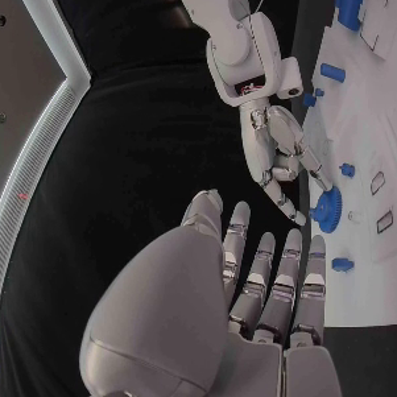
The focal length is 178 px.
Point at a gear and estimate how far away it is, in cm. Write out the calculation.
Position in the image: (330, 211)
Endpoints: (326, 191), (326, 232)
Apparent size = 232 - 191 = 41 px
Physical size ~ 5.2 cm
Depth = focal length * physical size / apparent size = 178 * 5.2 / 41 = 22.6 cm
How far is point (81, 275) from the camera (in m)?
0.728
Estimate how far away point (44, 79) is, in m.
0.995
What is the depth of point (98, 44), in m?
1.083
